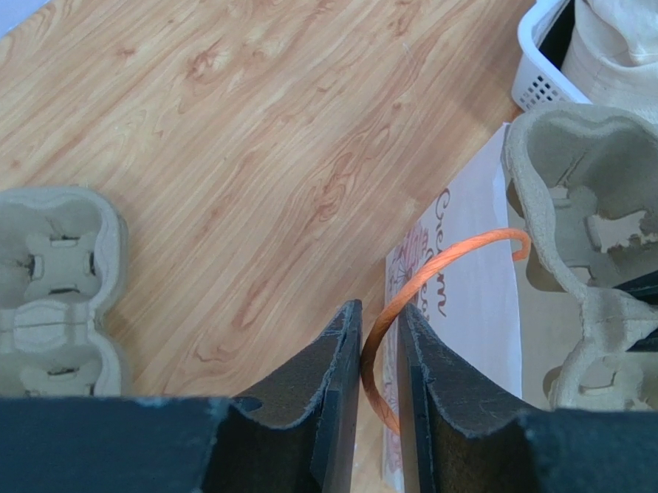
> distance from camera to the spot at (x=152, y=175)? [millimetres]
Somewhere near 472 millimetres.
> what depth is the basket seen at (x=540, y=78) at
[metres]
0.471 metres or so.
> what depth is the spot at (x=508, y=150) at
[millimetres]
About 206 millimetres.
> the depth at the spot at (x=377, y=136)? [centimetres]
Approximately 51.4 centimetres.
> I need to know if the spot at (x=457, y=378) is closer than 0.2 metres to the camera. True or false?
True.
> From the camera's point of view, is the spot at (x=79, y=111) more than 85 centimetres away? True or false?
False.
